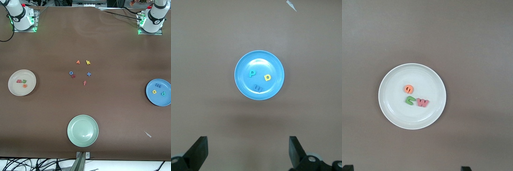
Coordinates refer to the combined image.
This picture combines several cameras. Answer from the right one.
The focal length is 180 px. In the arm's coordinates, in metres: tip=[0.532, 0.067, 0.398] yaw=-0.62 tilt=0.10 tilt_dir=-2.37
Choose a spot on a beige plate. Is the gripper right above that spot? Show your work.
Beige plate: at (394, 113)
Spot straight below the gripper: (418, 96)
Offset right in the image ≈ -0.075 m
Offset up in the image ≈ -0.053 m
Image right, in the arm's axes = (cos(yaw), sin(yaw)) = (cos(-0.62), sin(-0.62)) = (0.814, -0.581)
Image up, in the arm's axes = (-sin(yaw), cos(yaw)) = (0.581, 0.814)
Move = offset right * image right + offset up * image up = -0.075 * (0.814, -0.581) + (-0.053) * (0.581, 0.814) = (-0.092, 0.000) m
New position = tip + move = (0.532, 0.067) + (-0.092, 0.000) = (0.440, 0.067) m
Distance to move = sqrt((-0.092)^2 + 0.000^2) = 0.092 m
Lined up (within 0.02 m)? 0.092 >= 0.02, so no
